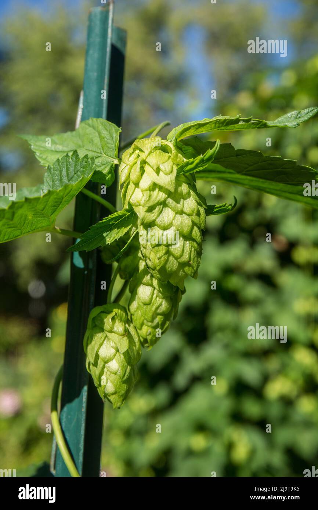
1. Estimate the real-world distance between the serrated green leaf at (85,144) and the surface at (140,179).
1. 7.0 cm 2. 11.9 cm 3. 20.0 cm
1. 7.0 cm
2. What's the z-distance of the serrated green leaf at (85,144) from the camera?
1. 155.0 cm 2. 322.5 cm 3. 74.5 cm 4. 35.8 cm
4. 35.8 cm
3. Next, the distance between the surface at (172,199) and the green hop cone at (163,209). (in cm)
0.6 cm.
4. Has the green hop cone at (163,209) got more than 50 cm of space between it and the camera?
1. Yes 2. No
2. No
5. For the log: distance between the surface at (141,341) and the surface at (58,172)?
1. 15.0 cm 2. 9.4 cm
2. 9.4 cm
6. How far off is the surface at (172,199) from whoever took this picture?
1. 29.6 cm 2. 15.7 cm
1. 29.6 cm
